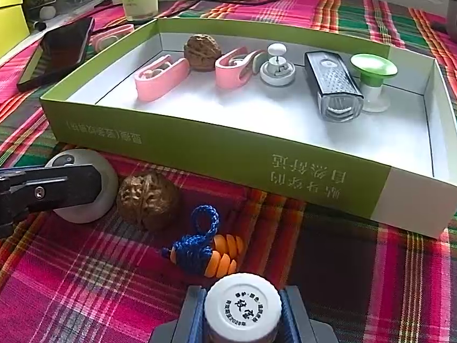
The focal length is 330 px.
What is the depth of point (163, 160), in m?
0.173
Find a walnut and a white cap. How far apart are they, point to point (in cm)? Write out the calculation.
Walnut: at (147, 198), depth ≈ 13.7 cm
White cap: at (242, 305), depth ≈ 11.0 cm
Gap in the image plane ≈ 5.5 cm
Depth gap = 13.7 - 11.0 = 2.7 cm
Total distance = √(gap in the image plane² + depth gap²) = √(5.5² + 2.7²) = 6.1 cm
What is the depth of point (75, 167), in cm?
13.8
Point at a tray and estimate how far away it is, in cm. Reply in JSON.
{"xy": [392, 166], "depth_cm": 12.2}
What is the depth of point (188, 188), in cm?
16.8
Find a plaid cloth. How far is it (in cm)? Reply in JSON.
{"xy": [30, 303], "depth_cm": 12.9}
